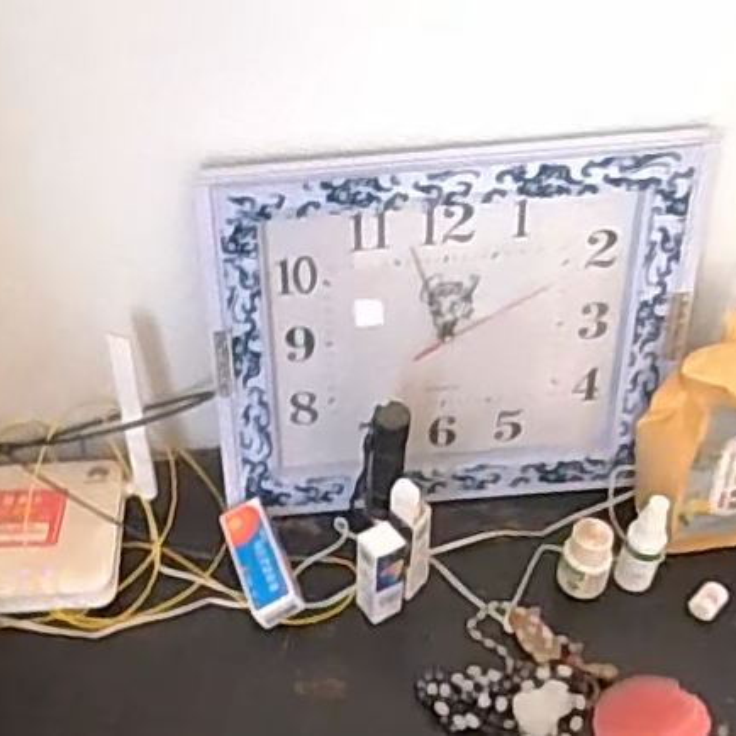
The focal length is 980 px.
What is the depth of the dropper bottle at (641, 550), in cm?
75.6
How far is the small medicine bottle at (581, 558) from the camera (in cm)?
76.9
